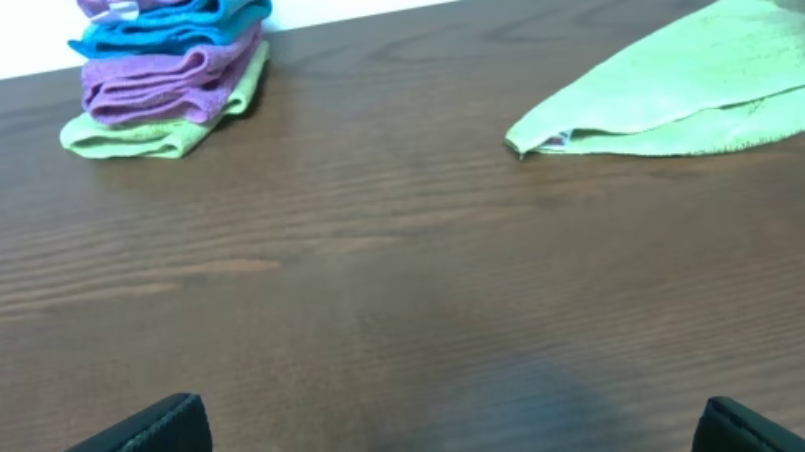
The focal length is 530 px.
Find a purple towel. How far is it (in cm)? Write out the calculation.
Position in the image: (142, 87)
Endpoints: (83, 104), (241, 71)
Span in the image = √((241 − 83)² + (104 − 71)²) = 161 px
True span ≈ 12.0 cm
Depth = focal length × true span / span in the image = 530 × 12.0 / 161 = 39.5 cm
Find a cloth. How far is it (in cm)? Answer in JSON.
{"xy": [753, 70], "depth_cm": 39.7}
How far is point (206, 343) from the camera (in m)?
0.281
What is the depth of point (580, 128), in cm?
37.2
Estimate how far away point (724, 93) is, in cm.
38.4
